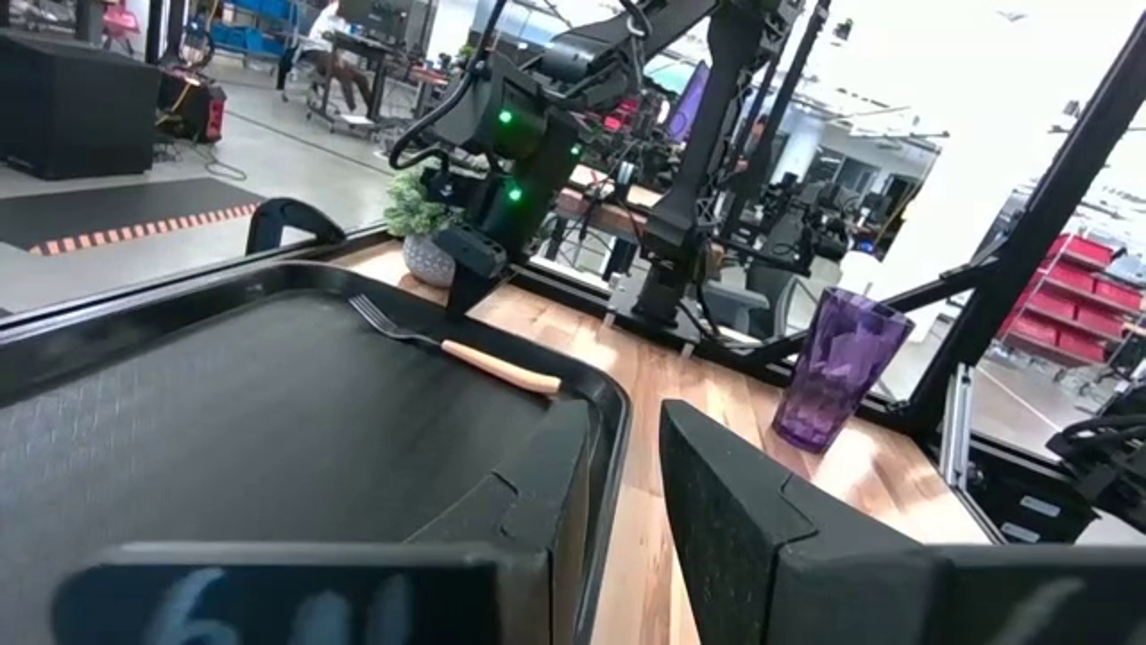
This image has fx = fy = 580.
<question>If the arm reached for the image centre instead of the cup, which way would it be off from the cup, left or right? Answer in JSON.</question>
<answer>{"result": "left"}</answer>
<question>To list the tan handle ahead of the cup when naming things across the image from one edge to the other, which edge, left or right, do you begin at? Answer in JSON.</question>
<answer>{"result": "left"}</answer>
